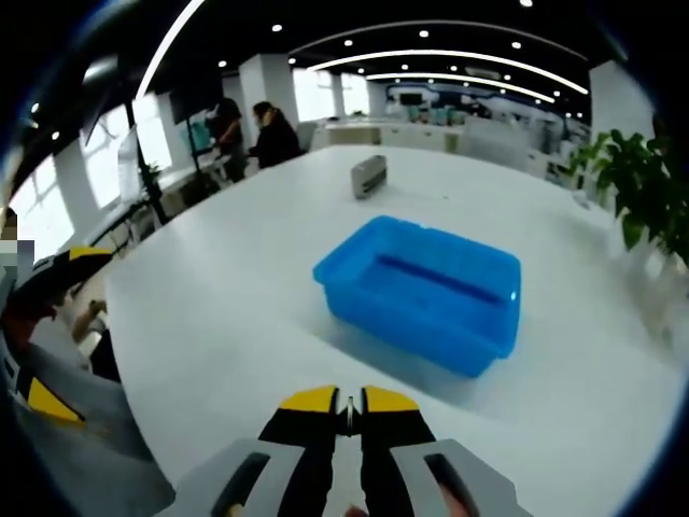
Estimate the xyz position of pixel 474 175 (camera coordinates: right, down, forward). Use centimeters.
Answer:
(38.2, -30.4, 56.1)

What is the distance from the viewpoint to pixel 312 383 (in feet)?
0.555

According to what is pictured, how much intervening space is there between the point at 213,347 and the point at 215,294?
8.6cm

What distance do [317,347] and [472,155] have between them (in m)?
1.465

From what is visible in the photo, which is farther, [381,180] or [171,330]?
[381,180]

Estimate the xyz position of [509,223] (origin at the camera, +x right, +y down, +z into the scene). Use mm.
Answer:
(300, -98, 336)

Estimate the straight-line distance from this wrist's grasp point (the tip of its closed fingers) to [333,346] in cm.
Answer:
7.2

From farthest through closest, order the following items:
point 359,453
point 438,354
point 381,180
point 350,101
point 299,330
1. point 350,101
2. point 381,180
3. point 299,330
4. point 438,354
5. point 359,453

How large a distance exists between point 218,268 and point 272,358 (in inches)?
7.55

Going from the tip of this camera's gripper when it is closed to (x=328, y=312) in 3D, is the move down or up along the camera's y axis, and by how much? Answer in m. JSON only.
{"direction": "up", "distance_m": 0.025}

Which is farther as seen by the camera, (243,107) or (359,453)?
(243,107)

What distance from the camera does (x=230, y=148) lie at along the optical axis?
1697 millimetres

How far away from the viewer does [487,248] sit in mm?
200

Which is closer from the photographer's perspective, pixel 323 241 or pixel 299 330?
pixel 299 330

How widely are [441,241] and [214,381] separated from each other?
26.5 cm

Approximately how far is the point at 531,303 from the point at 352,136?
3.431 meters

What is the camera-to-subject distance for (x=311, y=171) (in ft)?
2.139

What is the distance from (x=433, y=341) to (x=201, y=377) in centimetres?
21.0

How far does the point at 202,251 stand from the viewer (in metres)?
0.353

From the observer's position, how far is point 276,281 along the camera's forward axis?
27.0cm

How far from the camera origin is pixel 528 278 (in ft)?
0.755

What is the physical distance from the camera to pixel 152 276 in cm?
31.8

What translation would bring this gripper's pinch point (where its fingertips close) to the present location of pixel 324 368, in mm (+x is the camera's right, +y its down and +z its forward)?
(-23, 15, 54)

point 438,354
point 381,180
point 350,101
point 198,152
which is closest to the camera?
point 438,354

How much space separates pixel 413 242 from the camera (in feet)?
0.799

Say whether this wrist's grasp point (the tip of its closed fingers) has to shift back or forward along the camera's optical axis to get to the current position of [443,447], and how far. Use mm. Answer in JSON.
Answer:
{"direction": "back", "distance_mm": 76}

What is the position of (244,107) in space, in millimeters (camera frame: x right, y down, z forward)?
(-1682, -2793, 2727)
